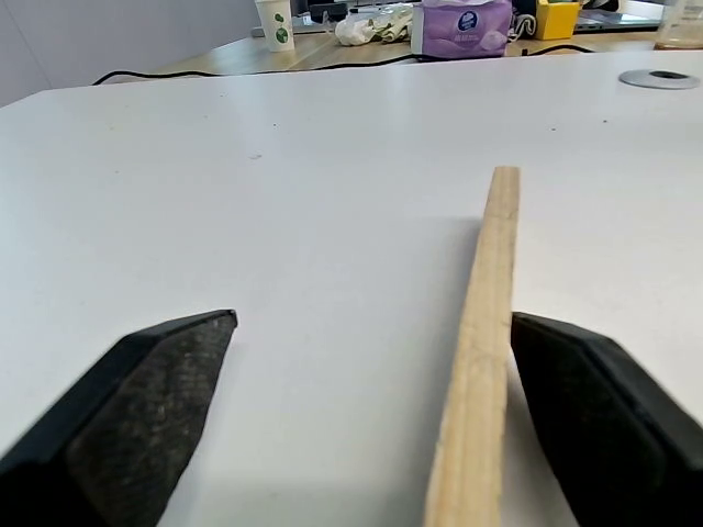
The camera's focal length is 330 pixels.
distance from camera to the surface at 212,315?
About 3.5 in
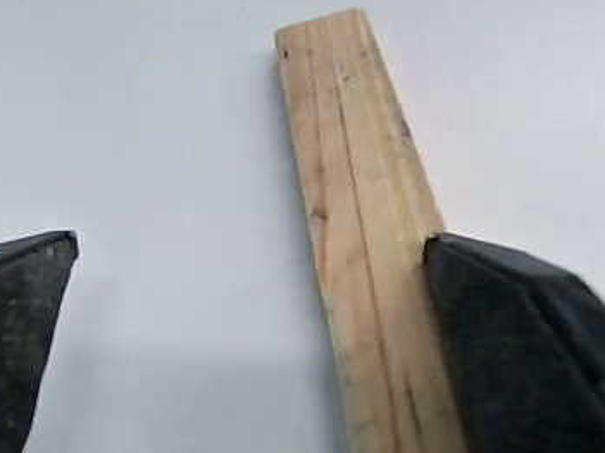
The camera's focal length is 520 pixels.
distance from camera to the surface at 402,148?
About 4.4 in
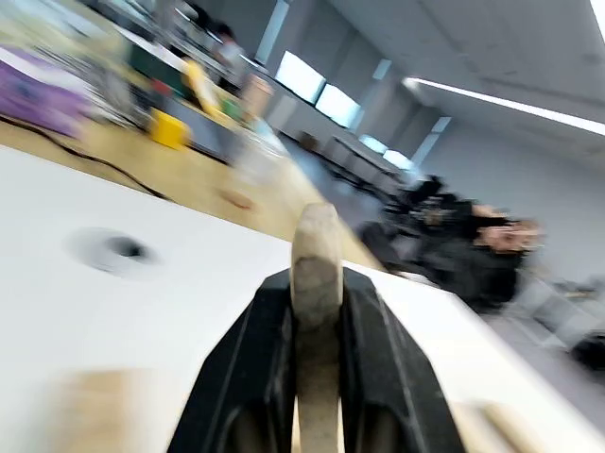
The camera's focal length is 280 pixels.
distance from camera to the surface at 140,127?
About 23.7 in
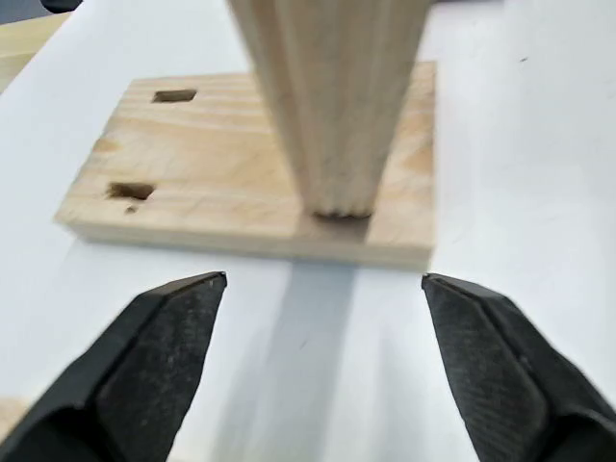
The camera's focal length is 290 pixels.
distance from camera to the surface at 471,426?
About 2.8 in
